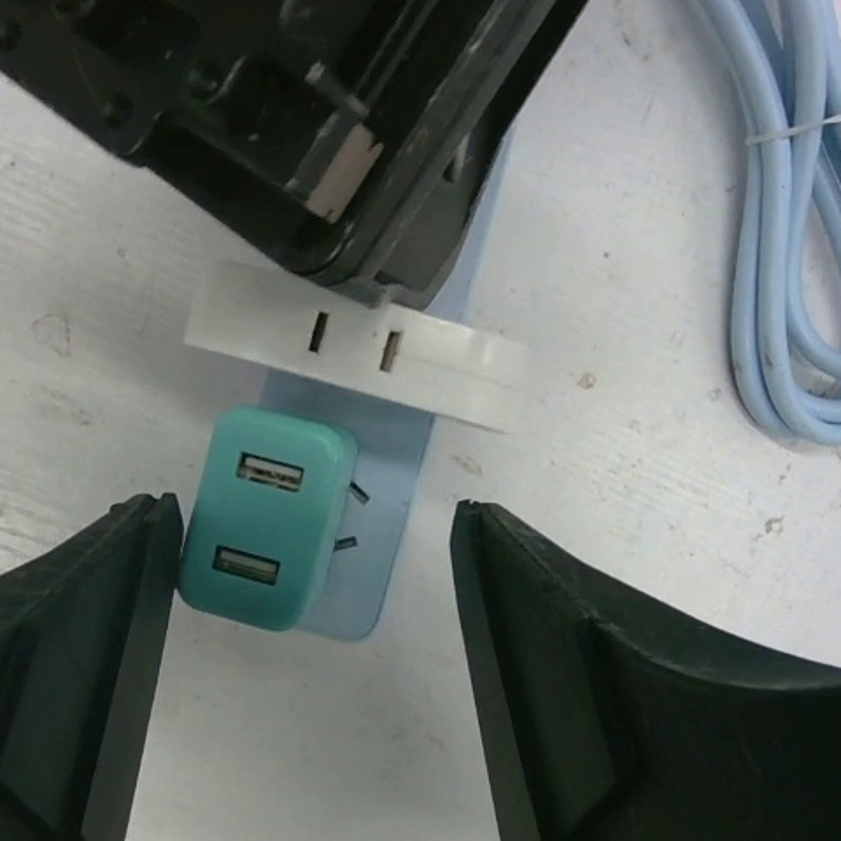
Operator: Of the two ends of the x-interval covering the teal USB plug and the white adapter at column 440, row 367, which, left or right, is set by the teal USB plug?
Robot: Left
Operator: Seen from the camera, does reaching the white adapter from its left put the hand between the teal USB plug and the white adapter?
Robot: Yes
